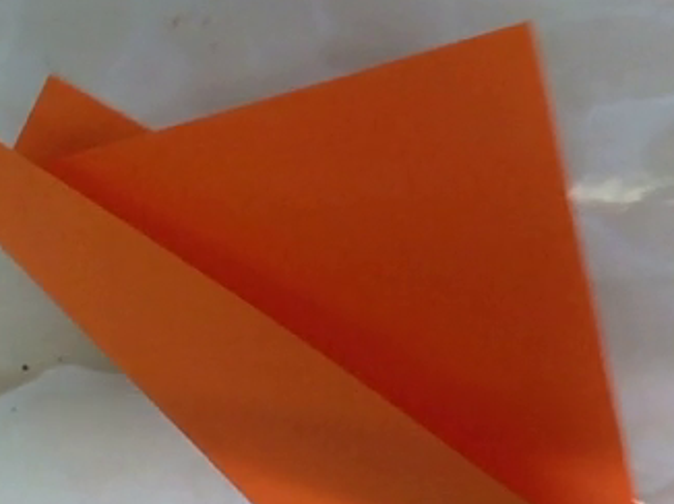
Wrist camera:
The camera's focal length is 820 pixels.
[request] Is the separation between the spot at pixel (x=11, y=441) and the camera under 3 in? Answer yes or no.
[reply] No.
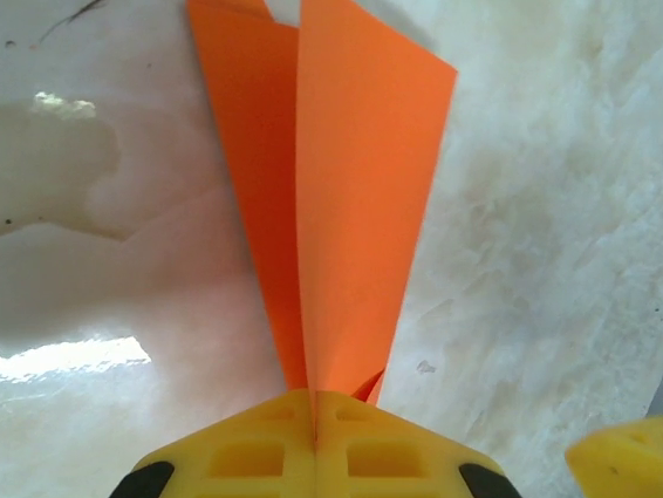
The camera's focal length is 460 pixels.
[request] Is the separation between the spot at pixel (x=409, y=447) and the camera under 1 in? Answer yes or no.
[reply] No.
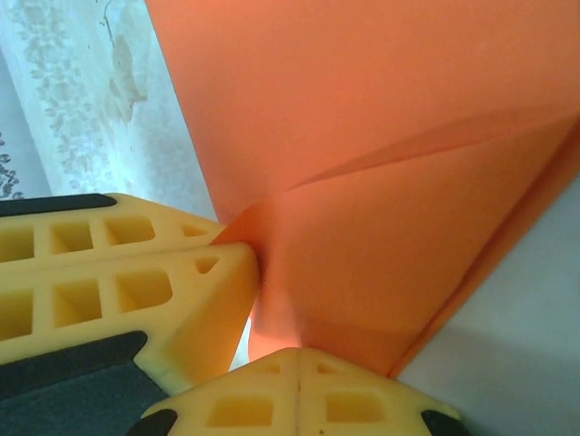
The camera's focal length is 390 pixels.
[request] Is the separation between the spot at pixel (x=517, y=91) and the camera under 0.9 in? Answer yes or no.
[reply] No.
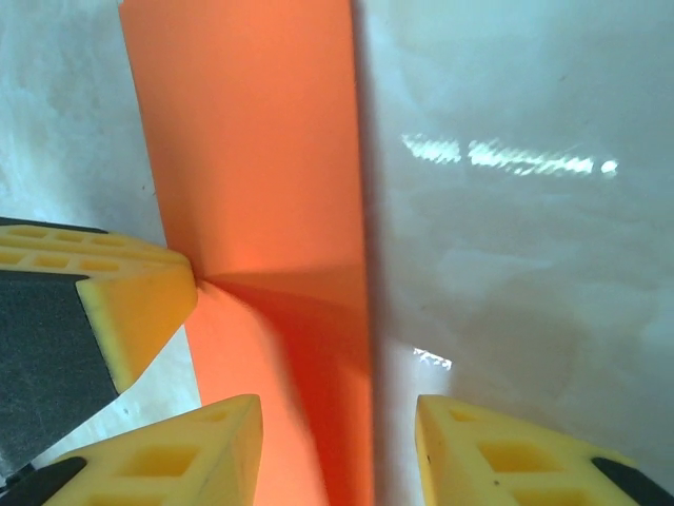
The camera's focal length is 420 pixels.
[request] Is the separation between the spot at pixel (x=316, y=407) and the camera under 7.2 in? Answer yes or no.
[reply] Yes.
